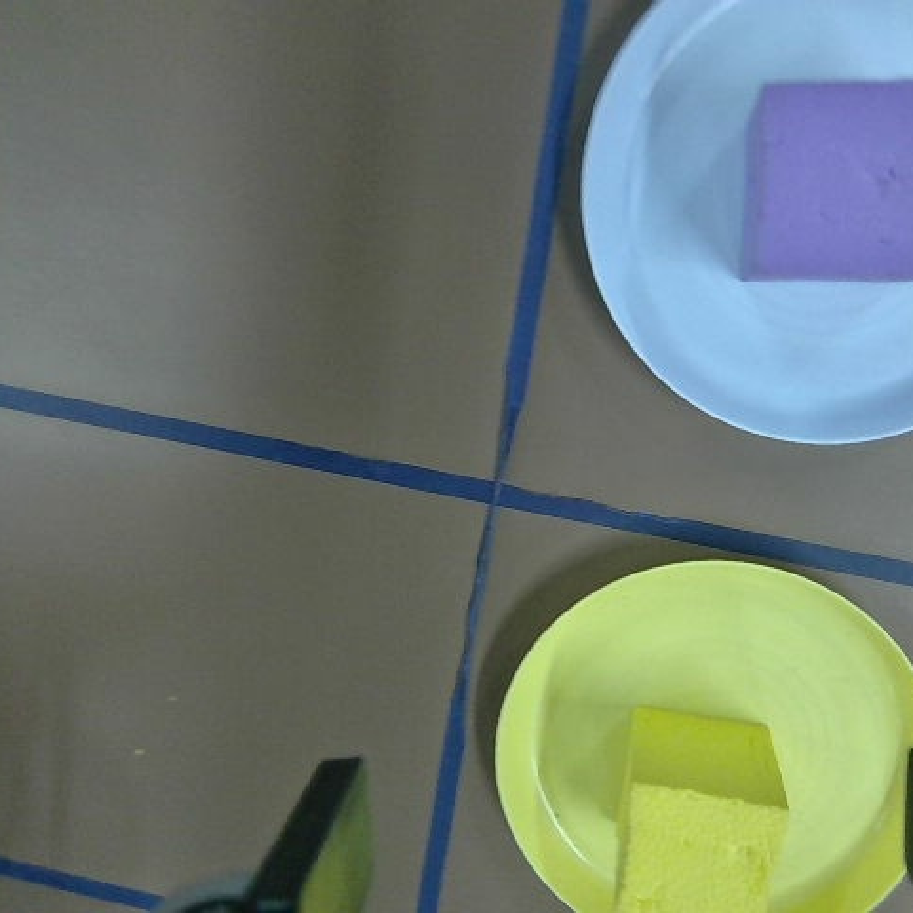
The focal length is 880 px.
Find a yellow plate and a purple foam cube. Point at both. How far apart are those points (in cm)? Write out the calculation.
Yellow plate: at (719, 638), depth ≈ 37.8 cm
Purple foam cube: at (851, 160), depth ≈ 27.8 cm
Gap in the image plane ≈ 17.3 cm
Depth gap = 37.8 - 27.8 = 10.0 cm
Distance = sqrt(gap in the image plane^2 + depth gap^2) = sqrt(17.3^2 + 10.0^2) = 20.0 cm
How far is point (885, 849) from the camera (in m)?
0.389
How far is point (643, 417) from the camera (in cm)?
36.7
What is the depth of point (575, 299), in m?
0.358
